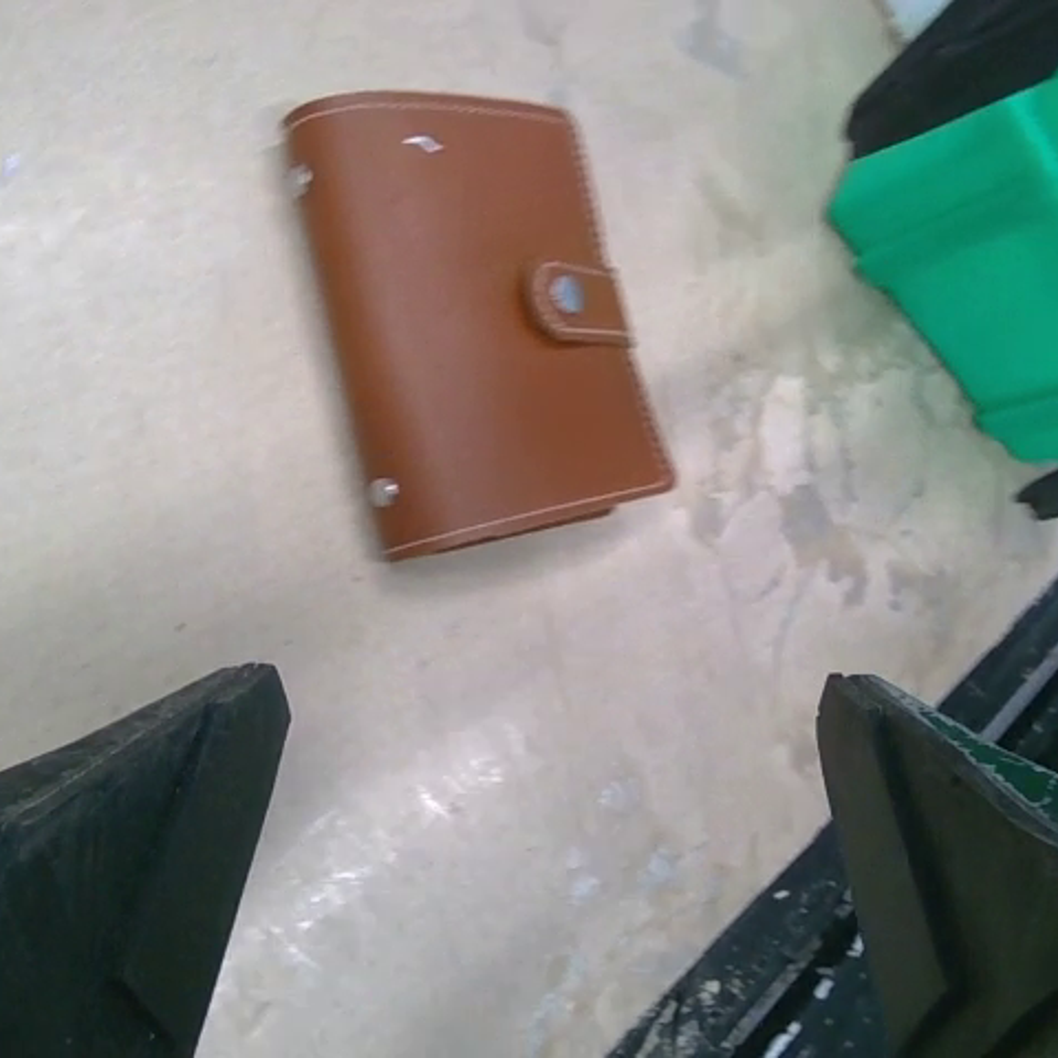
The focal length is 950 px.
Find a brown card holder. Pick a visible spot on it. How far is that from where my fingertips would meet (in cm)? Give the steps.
Where the fingertips would meet: at (549, 691), depth ≈ 14.8 cm
Brown card holder: at (510, 441), depth ≈ 22.0 cm
Ahead = object depth - fingertip depth = 22.0 - 14.8 = 7.2 cm
Right of the fingertips ≈ -1.3 cm
Down from the fingertips ≈ -4.6 cm
Distance = sqrt(ahead^2 + right^2 + down^2) = sqrt(7.2^2 + (-1.3)^2 + (-4.6)^2) = 8.6 cm
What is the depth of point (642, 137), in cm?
30.0
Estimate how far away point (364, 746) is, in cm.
21.3
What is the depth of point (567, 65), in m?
0.28
